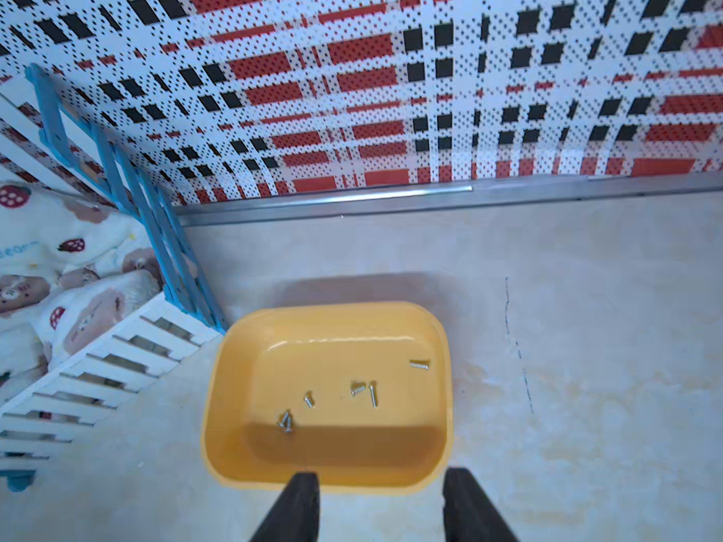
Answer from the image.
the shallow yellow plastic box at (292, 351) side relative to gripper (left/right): left
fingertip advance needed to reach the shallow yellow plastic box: 28.8 cm
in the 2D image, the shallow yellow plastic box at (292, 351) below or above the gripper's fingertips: above
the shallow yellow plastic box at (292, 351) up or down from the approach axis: down
